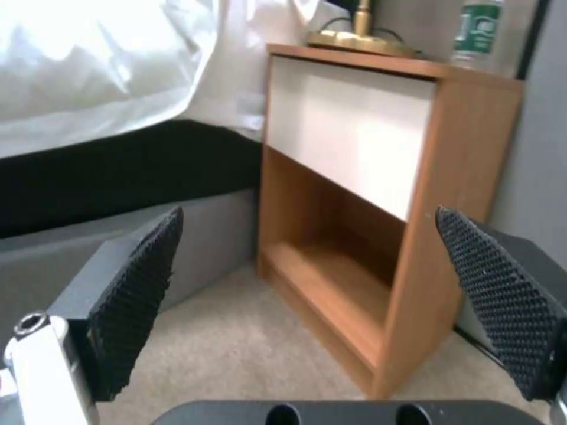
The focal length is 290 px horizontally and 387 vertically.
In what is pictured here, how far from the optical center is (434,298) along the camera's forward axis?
56.3 cm

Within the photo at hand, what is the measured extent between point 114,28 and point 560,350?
535 millimetres

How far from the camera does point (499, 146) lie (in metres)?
0.544

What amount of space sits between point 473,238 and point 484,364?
0.696 metres

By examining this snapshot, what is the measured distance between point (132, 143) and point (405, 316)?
54.1 centimetres

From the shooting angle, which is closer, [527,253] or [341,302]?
[527,253]

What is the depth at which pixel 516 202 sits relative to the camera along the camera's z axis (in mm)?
581

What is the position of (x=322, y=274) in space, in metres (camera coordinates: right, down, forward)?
(0.097, 0.117, 0.714)

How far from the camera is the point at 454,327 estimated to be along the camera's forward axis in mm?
705

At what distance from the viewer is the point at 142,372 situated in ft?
1.747

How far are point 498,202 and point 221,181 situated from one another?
24.18 inches

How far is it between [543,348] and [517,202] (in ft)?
2.153

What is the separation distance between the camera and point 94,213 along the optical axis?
1.764ft

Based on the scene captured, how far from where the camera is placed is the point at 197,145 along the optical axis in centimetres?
60.4

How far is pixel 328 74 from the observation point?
19.86 inches

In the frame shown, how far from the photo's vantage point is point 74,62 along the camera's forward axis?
0.410m

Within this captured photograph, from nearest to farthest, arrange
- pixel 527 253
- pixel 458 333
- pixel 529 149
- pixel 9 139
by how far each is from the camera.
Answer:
pixel 527 253
pixel 9 139
pixel 529 149
pixel 458 333

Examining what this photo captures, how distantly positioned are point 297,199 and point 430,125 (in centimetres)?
44.5

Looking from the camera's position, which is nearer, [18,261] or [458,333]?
[18,261]

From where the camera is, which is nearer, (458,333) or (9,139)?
(9,139)

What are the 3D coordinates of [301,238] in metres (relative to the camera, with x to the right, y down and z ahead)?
(0.051, 0.059, 0.835)

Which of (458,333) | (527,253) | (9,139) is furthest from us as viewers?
(458,333)

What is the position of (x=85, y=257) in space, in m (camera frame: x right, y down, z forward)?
(-0.370, 0.064, 0.528)
